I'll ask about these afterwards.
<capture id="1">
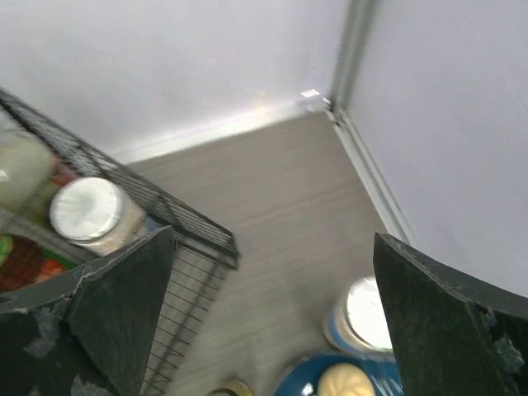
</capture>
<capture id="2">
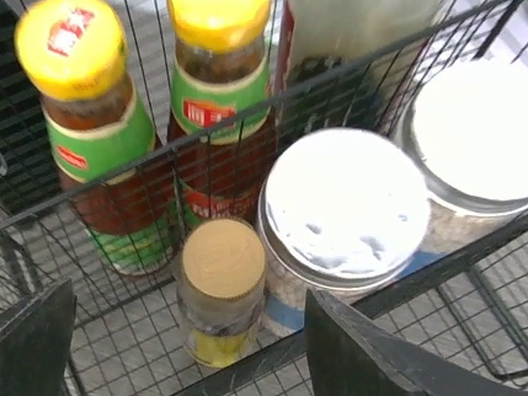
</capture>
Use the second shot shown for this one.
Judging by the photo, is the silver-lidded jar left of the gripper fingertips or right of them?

right

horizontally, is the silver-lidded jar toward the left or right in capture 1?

left

